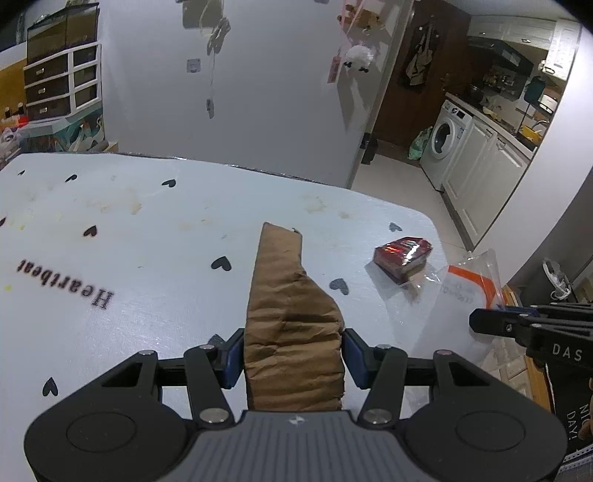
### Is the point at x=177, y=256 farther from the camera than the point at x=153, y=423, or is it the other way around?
The point at x=177, y=256.

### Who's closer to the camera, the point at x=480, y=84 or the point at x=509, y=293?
The point at x=509, y=293.

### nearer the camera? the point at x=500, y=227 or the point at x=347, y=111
The point at x=347, y=111.

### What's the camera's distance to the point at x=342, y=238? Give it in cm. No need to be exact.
44 cm.

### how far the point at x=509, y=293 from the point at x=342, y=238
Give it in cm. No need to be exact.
139 cm.

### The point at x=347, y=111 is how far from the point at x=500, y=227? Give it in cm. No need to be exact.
125 cm.

